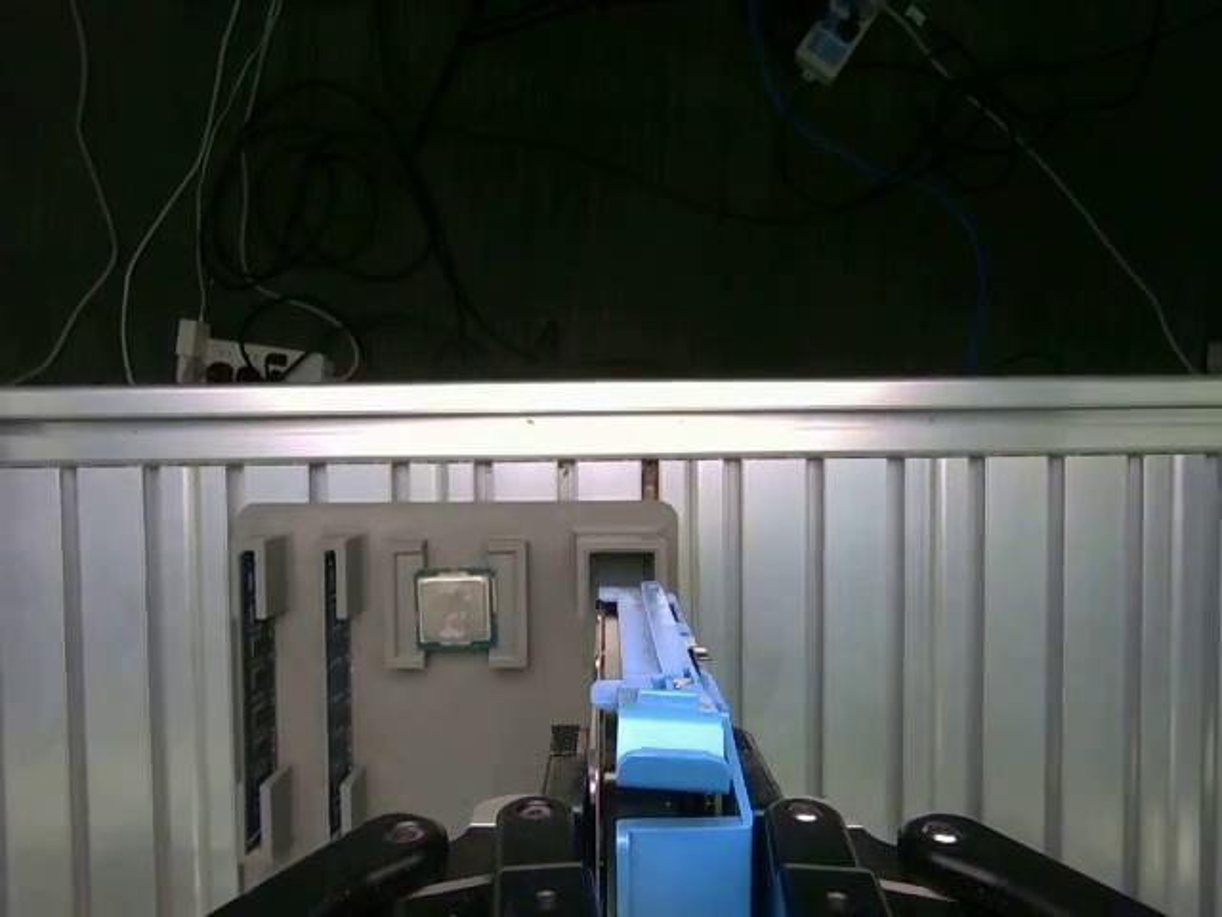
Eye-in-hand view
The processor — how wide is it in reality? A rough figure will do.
approximately 37 mm

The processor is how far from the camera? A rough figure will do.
approximately 343 mm

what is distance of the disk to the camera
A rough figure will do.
approximately 129 mm

